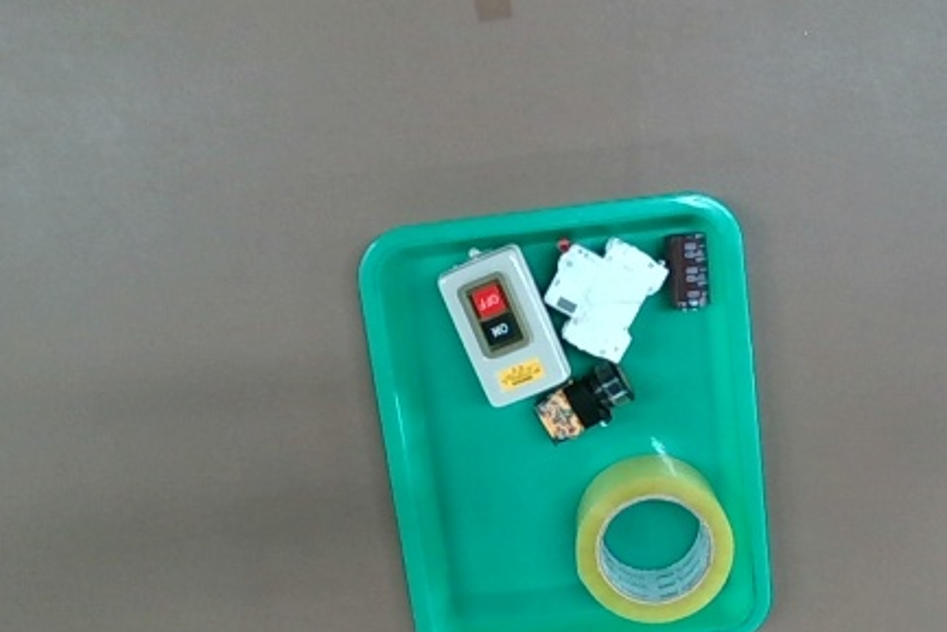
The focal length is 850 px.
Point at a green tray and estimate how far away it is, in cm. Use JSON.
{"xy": [484, 486], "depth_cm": 63.4}
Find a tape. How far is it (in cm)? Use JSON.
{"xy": [650, 595], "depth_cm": 61.2}
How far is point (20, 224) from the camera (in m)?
0.60
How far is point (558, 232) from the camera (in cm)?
58.5
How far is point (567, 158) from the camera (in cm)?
59.0
